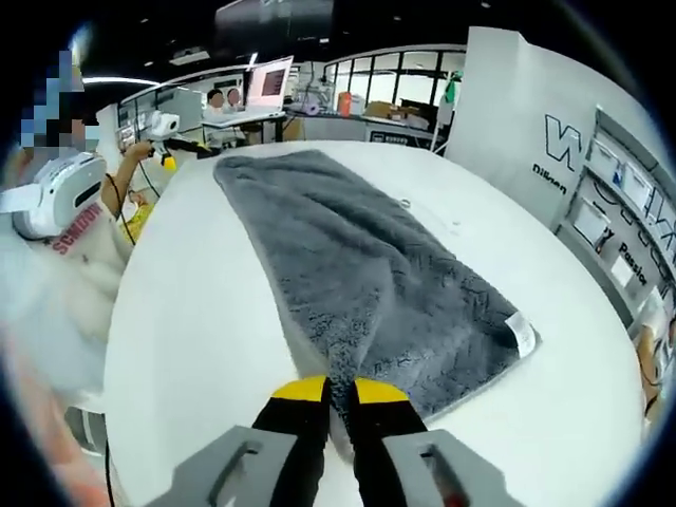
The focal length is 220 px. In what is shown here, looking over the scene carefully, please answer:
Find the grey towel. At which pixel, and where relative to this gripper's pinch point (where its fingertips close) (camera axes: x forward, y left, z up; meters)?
(364, 277), offset (0.102, -0.016, 0.049)

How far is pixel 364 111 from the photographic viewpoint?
94.12 inches

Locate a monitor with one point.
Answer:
(270, 79)

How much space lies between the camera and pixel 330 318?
7.48 inches

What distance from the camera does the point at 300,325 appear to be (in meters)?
0.194

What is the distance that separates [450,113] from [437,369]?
9.075ft

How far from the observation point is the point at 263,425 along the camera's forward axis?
2.47 inches

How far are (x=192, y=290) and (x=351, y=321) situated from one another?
0.186 metres

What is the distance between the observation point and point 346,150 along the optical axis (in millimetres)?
733

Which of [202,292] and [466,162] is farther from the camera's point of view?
[466,162]

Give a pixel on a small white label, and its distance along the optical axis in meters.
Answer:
(521, 331), 0.177 meters

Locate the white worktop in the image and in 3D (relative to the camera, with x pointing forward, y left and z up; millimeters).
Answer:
(190, 326), at (188, 153, -58)

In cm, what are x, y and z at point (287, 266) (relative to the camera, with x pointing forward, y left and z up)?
(24.6, 5.7, 0.5)

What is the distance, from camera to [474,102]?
1686 mm

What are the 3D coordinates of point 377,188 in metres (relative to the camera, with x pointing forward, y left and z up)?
(0.477, -0.088, 0.188)

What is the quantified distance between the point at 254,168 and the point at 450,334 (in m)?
0.531

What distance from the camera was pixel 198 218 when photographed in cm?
32.9

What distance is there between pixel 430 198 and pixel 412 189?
0.052 m

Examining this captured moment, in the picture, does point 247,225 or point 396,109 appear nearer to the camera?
point 247,225

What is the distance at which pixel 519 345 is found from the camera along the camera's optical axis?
16.7 cm

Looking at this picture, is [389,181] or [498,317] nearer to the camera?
[498,317]
